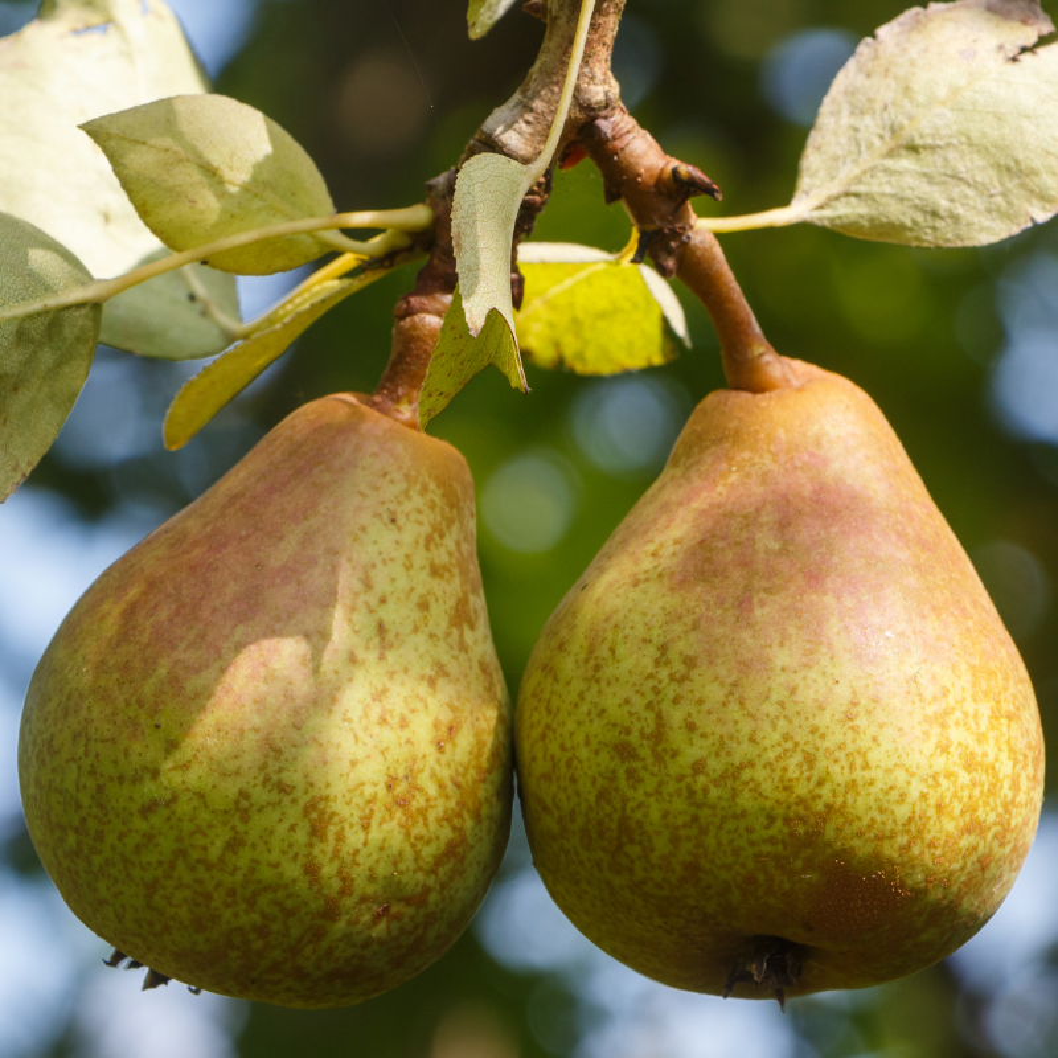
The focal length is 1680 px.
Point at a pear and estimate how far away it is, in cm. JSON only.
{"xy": [780, 716], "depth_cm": 21.7}
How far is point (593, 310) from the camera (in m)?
0.31
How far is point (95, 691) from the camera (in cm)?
22.4
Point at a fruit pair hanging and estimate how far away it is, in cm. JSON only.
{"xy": [647, 718], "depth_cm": 22.3}
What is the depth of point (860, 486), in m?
0.24
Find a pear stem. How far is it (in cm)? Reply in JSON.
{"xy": [681, 240], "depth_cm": 25.3}
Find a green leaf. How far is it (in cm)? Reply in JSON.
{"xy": [214, 177], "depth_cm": 23.3}
